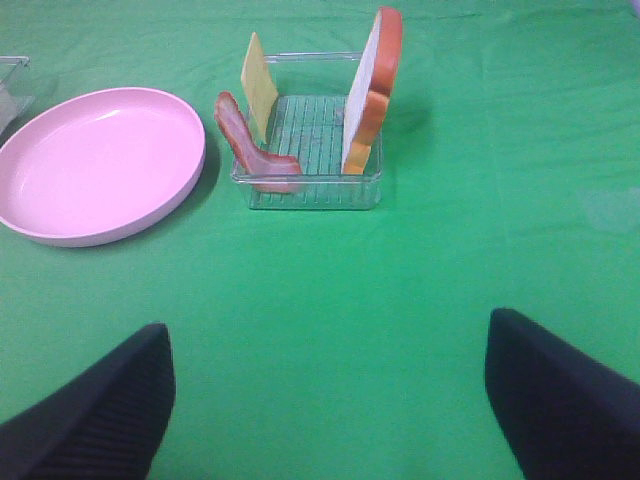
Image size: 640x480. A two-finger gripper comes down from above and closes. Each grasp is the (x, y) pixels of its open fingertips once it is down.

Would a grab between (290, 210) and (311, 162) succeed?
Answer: Yes

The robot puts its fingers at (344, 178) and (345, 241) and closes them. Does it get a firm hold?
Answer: No

